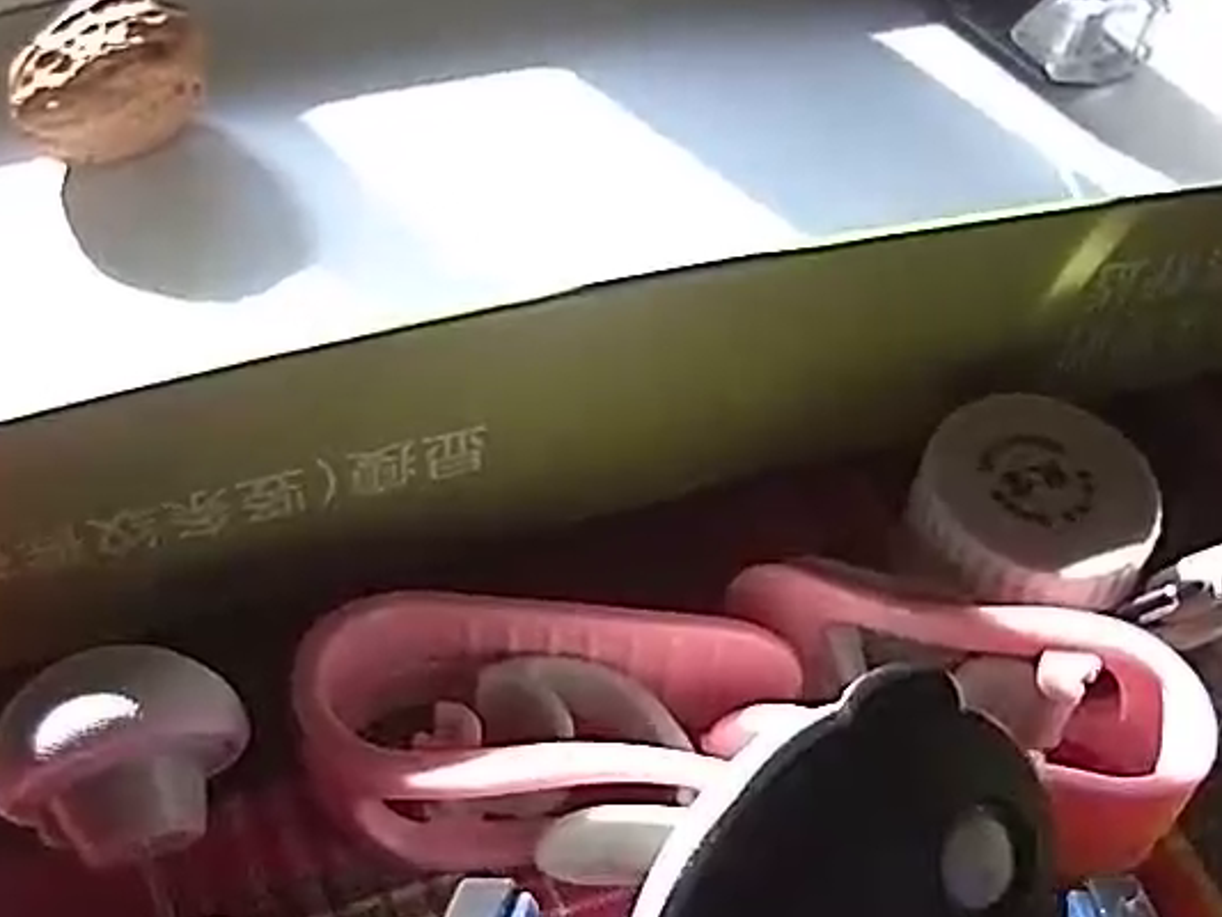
If the white round cap located at (1039, 500) stays put, which way does the small pink-capped stand located at (111, 776) go to reach it, right or left? Return JSON.
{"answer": "right"}
In the camera's frame, what displacement brings the white round cap located at (1039, 500) to where the pale walnut located at (111, 76) is? Give left/right, up/down and forward/back. Report lengths in inches. Use signs: + is right and down and forward. Return JSON.
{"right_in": -4.6, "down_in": -2.3, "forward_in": 0.8}
Is the small pink-capped stand located at (111, 776) positioned nearer to the camera than the pale walnut, or farther away from it? Answer with closer or farther. Return JSON.
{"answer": "closer"}
From this view, does the white round cap located at (1039, 500) appear wider than 1.7 inches? Return JSON.
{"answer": false}
